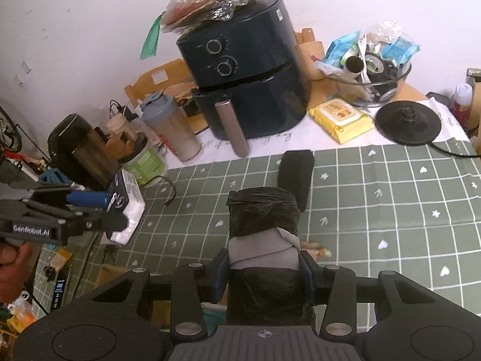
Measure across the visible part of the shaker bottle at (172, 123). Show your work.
Real size ≈ 7.5 cm
Endpoints: (158, 137), (183, 115)
Size in the image = √((183 - 158)² + (137 - 115)²) = 33 px
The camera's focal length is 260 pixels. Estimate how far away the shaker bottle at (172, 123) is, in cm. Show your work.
Depth = focal length · real size / size in the image = 260 · 7.5 / 33 = 59.1 cm
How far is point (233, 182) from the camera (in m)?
0.541
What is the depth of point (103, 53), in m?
0.836
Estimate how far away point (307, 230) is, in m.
0.414
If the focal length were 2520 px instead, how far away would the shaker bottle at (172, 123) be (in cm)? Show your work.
Depth = focal length · real size / size in the image = 2520 · 7.5 / 33 = 572.7 cm
